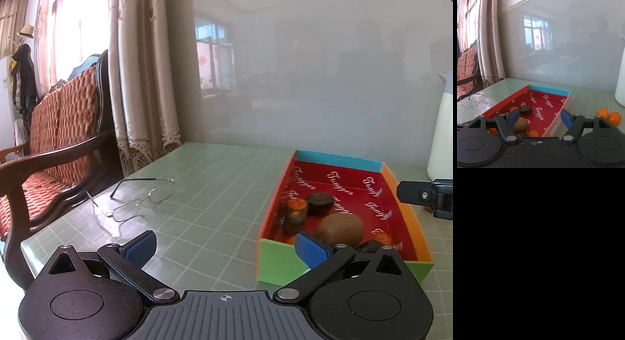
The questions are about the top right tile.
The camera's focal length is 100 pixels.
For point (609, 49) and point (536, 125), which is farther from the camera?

point (609, 49)

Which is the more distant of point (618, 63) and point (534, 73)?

point (534, 73)

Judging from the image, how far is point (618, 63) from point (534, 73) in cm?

48

